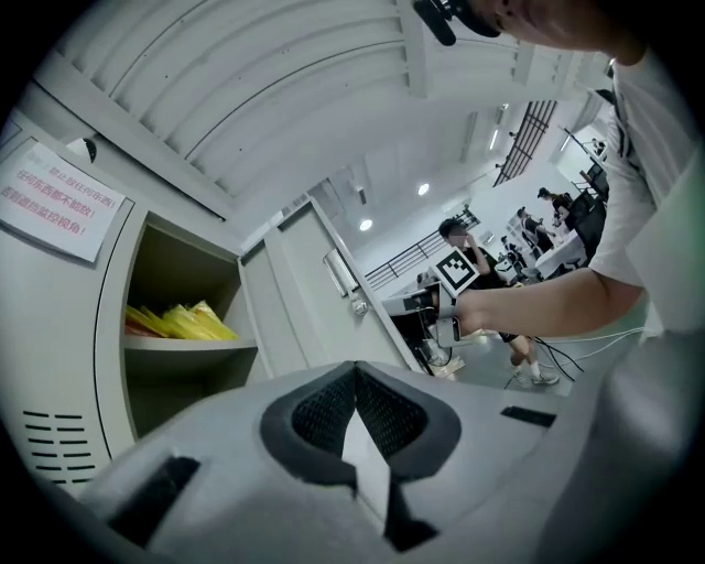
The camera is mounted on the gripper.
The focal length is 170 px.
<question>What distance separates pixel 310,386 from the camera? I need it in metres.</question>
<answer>0.072 metres</answer>
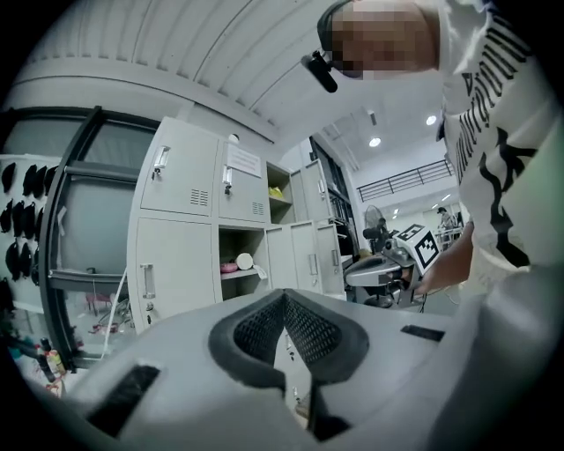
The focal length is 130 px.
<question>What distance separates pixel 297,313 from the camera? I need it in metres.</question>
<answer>0.086 metres</answer>
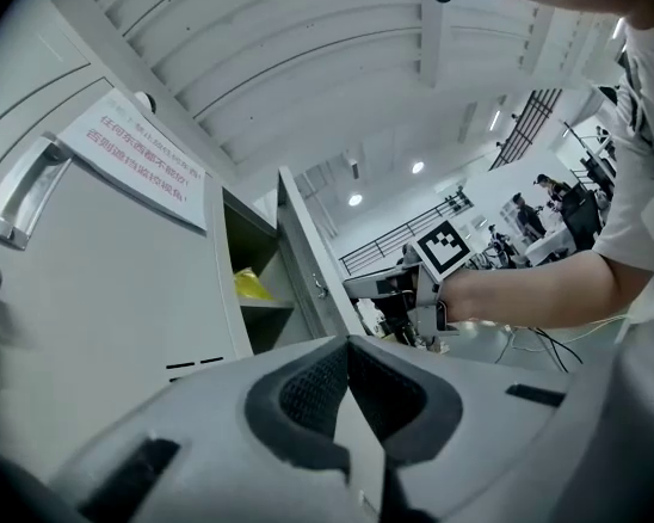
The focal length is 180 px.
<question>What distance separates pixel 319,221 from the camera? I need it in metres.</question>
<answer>5.882 metres</answer>
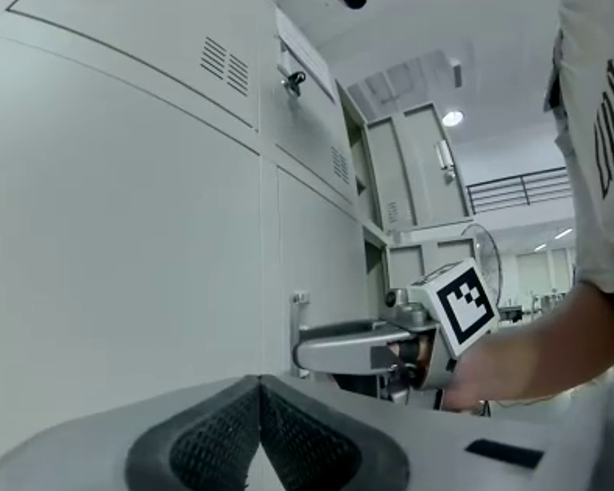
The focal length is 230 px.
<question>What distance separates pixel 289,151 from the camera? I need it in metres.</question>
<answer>0.300 metres</answer>
